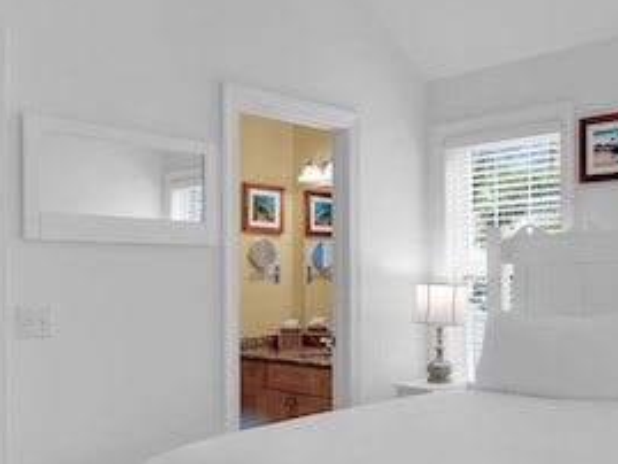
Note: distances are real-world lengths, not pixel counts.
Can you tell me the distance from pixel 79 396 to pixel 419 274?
2.04 meters

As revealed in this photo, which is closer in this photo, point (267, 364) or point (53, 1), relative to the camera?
point (53, 1)

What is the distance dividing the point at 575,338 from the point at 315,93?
1784mm

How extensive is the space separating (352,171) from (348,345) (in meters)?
0.91

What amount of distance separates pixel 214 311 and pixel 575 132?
1936mm

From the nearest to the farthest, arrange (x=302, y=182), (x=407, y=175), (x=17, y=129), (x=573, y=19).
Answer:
(x=17, y=129) < (x=573, y=19) < (x=407, y=175) < (x=302, y=182)

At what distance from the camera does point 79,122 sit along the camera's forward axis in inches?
116

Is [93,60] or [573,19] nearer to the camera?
[93,60]

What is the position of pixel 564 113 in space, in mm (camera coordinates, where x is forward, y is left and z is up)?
(3733, -1284, 594)

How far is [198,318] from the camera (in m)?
3.29

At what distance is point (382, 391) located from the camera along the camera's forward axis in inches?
159

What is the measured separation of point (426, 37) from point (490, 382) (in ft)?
6.67

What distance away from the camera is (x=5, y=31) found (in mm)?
2813

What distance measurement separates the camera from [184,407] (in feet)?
10.6

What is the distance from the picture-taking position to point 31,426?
110 inches

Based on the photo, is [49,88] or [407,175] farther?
[407,175]

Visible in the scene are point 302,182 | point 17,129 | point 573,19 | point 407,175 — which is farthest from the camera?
point 302,182

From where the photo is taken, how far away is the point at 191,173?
10.8 feet

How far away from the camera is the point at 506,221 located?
3.99 m

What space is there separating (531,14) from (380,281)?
5.09 ft

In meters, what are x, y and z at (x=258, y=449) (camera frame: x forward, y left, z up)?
(1.98, 0.13, -0.57)

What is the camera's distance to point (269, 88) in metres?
3.63

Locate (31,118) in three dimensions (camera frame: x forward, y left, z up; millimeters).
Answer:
(2825, 926, 376)
